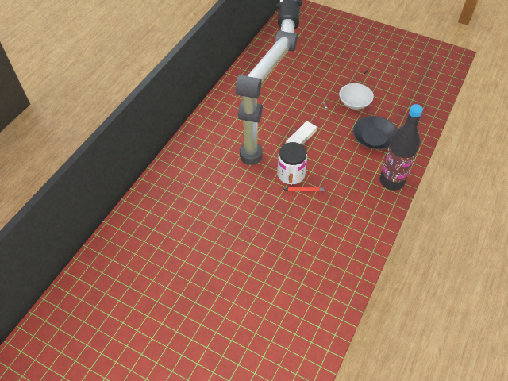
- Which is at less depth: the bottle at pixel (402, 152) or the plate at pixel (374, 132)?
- The bottle
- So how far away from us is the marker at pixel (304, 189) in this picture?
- 1.56 metres
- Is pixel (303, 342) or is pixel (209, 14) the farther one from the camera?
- Pixel (209, 14)
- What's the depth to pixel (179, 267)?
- 1.42 metres
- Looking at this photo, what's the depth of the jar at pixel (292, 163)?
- 1.50 metres
